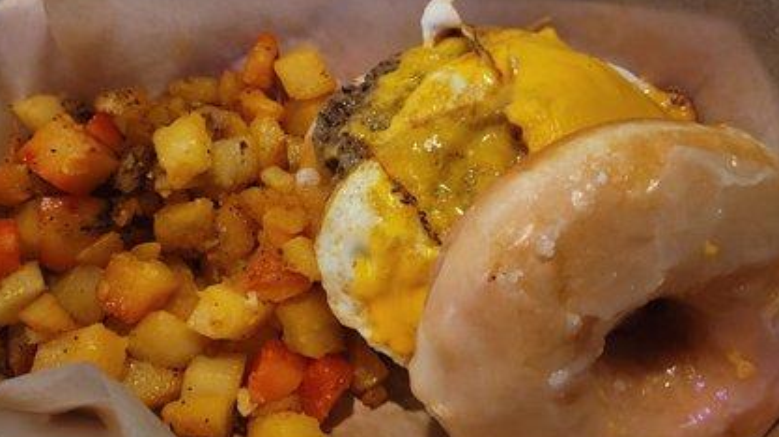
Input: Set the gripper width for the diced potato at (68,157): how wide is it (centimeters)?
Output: 1.5 centimeters.
